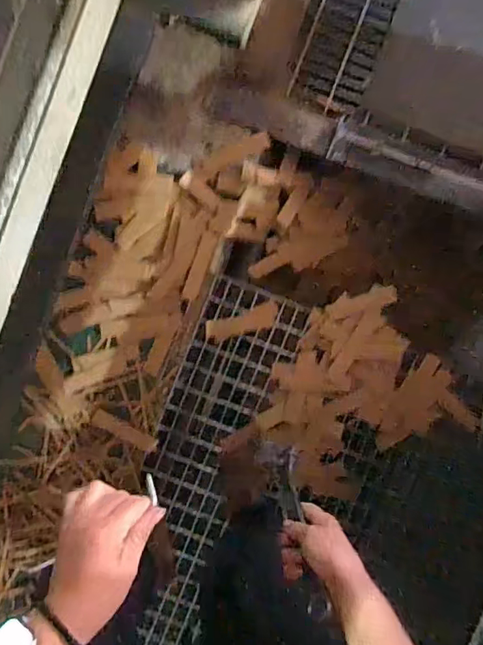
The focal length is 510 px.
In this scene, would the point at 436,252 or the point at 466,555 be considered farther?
the point at 436,252

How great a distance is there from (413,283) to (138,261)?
0.678 metres

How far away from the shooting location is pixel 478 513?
1.109 meters

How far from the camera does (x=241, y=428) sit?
121.8 centimetres

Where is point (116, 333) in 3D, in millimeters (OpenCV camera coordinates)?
(-297, 27, 1213)

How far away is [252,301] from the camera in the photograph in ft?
3.930

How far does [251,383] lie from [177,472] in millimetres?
281

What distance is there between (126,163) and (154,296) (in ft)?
1.013

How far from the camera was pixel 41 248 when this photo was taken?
115.4cm

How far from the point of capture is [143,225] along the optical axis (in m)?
1.197

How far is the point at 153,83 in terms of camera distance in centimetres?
113.2

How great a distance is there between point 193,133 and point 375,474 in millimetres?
904

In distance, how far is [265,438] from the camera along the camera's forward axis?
1198 millimetres

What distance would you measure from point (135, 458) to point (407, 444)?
0.651 m

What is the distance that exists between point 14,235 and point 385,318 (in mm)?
795

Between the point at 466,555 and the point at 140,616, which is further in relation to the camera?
the point at 140,616

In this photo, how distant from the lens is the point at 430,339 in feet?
4.233

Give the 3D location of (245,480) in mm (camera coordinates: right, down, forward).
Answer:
(10, 372, 1208)

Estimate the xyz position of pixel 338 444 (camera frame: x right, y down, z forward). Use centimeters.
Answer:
(22.4, 28.1, 118.0)

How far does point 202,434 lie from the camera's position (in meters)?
1.231
